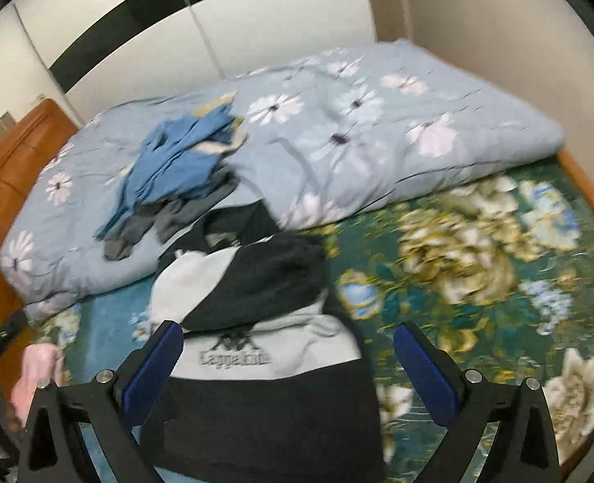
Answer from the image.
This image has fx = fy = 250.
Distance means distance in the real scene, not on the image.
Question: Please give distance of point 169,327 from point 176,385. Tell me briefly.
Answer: Somewhere around 360 mm.

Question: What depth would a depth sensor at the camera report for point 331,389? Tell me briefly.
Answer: 298 mm, roughly.

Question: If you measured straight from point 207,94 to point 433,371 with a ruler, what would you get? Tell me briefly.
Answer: My estimate is 1276 mm.

